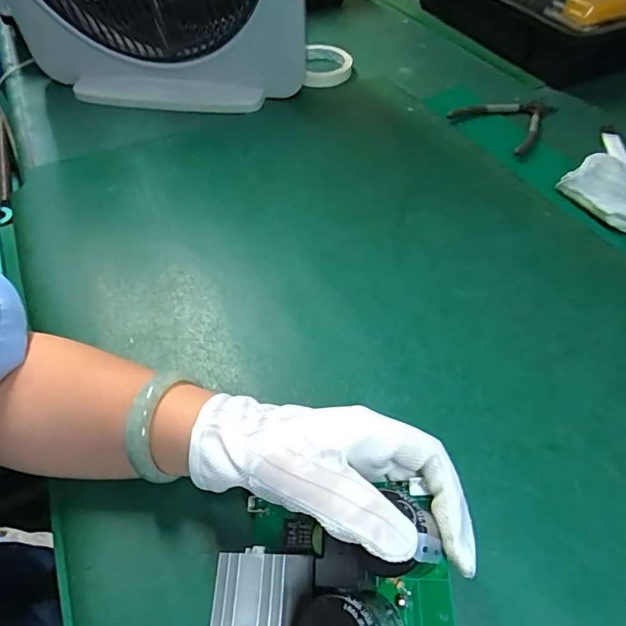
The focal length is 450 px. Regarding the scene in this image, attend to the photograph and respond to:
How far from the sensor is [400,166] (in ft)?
1.731

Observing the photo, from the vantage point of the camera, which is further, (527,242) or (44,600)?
(527,242)

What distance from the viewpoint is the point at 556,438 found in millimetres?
322

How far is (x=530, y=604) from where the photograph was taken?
26.3 cm

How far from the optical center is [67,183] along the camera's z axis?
0.491 meters

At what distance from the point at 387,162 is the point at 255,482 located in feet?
1.380

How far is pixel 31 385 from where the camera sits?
27.7cm

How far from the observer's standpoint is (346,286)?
1.363 feet

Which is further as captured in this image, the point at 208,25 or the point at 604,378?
the point at 208,25

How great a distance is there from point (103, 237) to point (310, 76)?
37.2cm

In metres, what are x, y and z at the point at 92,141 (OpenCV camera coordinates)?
(-0.271, -0.210, 0.549)

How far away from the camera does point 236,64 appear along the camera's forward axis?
59.3cm

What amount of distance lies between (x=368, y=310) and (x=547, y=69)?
50.1 cm

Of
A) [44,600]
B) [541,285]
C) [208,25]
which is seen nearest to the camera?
[44,600]

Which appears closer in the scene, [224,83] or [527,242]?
[527,242]

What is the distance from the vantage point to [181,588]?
0.267 metres

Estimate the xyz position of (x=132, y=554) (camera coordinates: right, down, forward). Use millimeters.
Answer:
(-112, 150, 277)

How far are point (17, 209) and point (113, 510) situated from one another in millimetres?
340

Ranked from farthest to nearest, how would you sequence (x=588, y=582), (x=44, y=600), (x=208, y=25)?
(x=208, y=25)
(x=44, y=600)
(x=588, y=582)

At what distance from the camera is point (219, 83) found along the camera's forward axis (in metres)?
0.591

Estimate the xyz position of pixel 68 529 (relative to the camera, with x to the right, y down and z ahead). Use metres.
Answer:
(-0.155, 0.137, 0.283)

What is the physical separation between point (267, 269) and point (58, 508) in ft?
0.837

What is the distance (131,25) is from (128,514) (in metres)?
0.545
